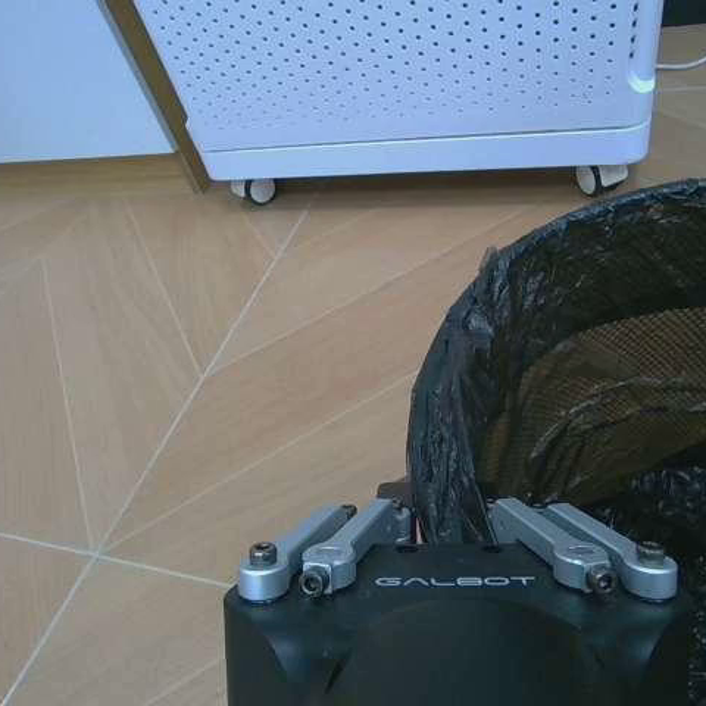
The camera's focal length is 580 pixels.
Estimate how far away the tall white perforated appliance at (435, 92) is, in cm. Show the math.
True span ≈ 53.4 cm
Edge pixels: (178, 92), (652, 92)
Span in the image = 652 − 178 = 474 px
Depth = focal length × true span ÷ span in the image = 580 × 53.4 ÷ 474 = 65.3 cm
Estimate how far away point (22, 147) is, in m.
0.885
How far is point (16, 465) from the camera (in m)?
0.546
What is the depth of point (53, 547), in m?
0.477
